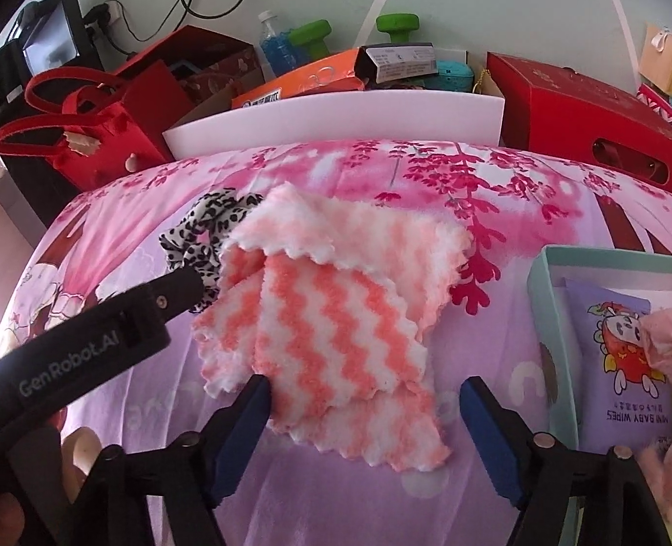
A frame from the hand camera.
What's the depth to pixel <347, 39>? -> 44.8 cm.
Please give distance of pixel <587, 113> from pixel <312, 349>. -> 38.4 cm.
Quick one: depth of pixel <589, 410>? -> 7.5 cm.
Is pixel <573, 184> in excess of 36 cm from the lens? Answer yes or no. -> No.
